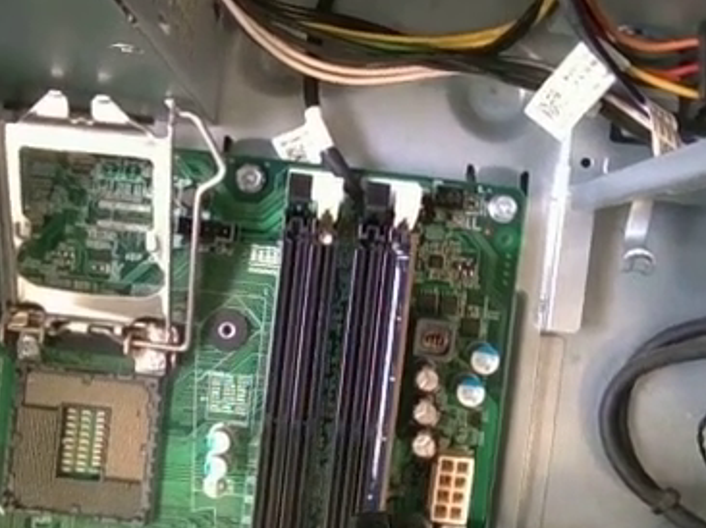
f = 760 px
### The chip socket at pixel x=85, y=428: how wide, in cm?
3.9 centimeters

### please estimate depth for the motherboard
I need it in cm.
21.4 centimeters

